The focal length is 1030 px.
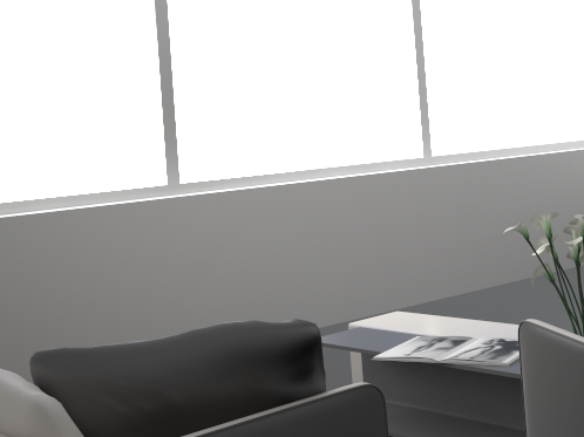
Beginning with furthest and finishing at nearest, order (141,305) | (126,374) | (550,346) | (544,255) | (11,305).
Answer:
(544,255)
(141,305)
(11,305)
(550,346)
(126,374)

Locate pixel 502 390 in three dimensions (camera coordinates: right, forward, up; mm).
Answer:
(787, 3893, -642)

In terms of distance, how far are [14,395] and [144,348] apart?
0.26 m

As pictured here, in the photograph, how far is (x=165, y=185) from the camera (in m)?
5.89

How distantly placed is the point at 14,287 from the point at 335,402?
3.44 m

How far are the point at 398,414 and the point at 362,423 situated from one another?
7.10ft

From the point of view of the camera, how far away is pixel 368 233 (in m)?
6.47

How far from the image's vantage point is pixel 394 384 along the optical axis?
437 centimetres

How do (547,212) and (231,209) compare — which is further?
(547,212)

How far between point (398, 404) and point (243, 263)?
71.7 inches

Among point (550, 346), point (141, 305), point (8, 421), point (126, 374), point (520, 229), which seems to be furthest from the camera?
point (141, 305)

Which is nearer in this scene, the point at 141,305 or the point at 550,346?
the point at 550,346

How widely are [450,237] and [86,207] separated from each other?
8.43 ft

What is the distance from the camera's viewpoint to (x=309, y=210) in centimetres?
621

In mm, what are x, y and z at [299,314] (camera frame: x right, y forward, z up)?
(52, 6186, -555)

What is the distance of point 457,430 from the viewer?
3921mm

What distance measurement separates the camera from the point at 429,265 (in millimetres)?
6781

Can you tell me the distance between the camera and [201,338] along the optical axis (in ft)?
6.65

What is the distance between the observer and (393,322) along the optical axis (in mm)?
4534

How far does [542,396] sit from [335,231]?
12.6 ft

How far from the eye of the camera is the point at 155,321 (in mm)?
5647

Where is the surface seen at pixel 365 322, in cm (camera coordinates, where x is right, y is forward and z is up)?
(32, 460, -45)

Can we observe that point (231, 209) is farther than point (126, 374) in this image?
Yes
